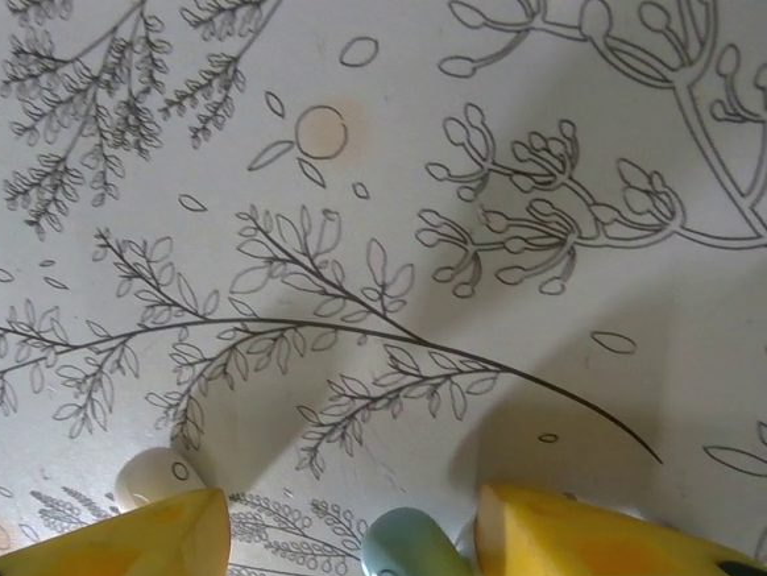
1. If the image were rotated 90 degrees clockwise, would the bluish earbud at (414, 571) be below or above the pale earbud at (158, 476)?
below
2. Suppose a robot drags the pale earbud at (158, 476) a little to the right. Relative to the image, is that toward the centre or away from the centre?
toward the centre
